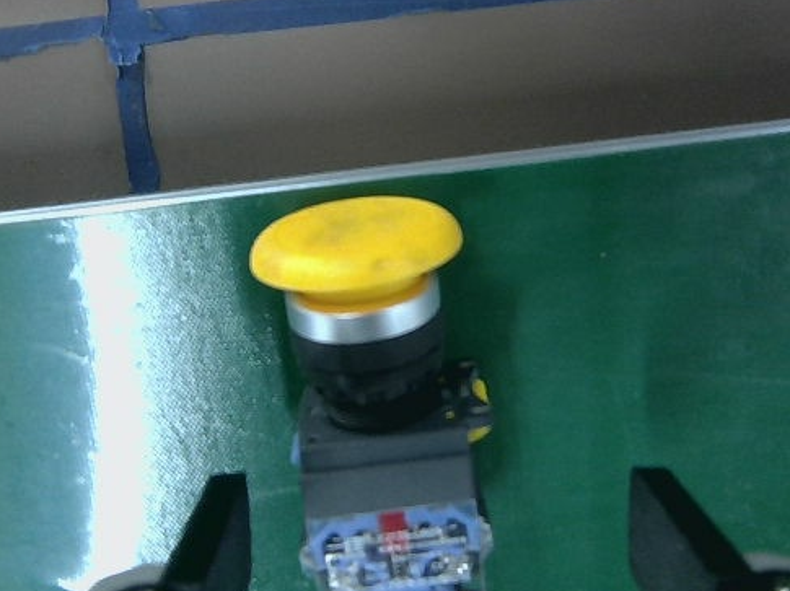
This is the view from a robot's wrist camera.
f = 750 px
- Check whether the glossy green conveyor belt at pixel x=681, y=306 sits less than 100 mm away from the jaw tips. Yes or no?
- yes
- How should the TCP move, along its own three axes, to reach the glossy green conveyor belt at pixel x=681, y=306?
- right by 54 mm; up by 40 mm; forward by 8 mm
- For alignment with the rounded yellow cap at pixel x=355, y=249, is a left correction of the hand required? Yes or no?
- yes
